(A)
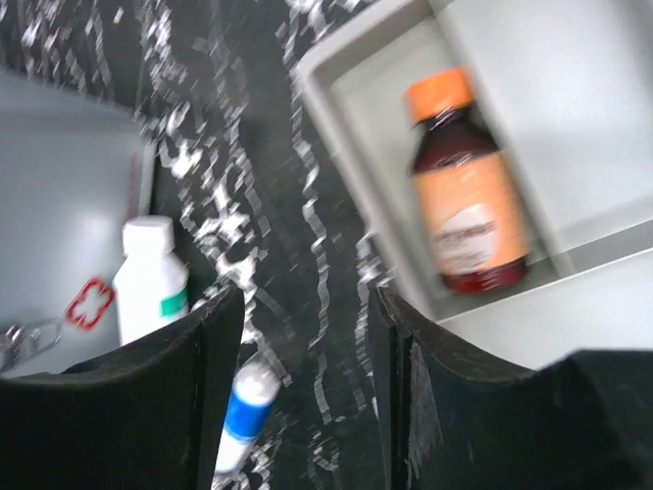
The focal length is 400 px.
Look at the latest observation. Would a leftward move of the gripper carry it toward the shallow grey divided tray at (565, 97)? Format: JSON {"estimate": false}
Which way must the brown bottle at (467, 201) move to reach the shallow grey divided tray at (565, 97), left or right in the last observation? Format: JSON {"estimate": "right"}
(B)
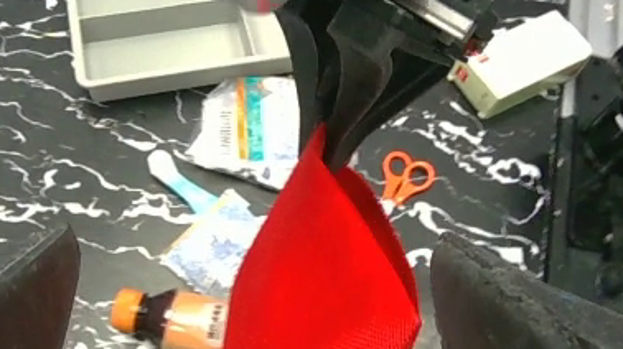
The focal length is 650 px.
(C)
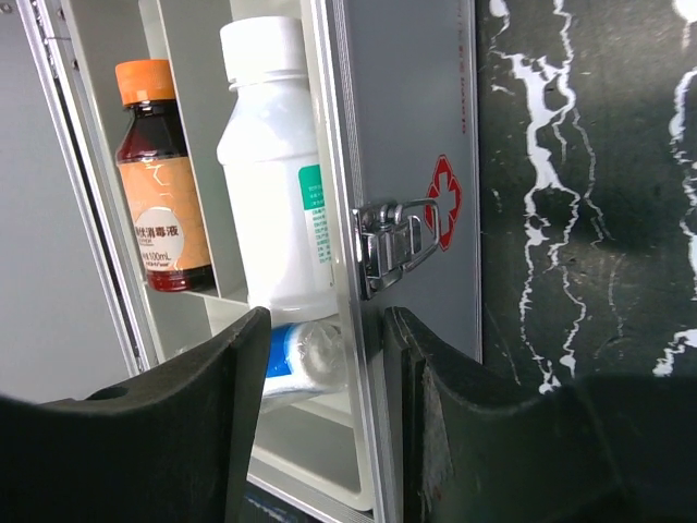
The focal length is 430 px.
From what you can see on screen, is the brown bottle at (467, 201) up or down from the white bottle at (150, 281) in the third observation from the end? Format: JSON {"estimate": "up"}
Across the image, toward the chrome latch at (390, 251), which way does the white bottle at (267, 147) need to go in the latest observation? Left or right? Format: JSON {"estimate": "right"}
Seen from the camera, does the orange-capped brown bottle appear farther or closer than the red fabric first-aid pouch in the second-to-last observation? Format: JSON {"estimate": "farther"}
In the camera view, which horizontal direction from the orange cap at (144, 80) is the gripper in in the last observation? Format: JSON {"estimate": "right"}
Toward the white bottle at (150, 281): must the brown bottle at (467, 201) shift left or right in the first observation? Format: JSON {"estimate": "left"}
